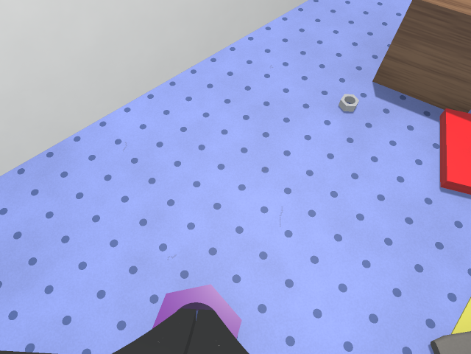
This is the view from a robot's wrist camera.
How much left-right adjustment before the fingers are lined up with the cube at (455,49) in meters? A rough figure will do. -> Right: 0.13 meters.
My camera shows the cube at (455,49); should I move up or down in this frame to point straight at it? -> Up.
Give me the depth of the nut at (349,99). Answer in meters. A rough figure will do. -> Approximately 0.22 meters.
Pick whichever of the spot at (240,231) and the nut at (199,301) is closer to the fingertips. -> The nut at (199,301).
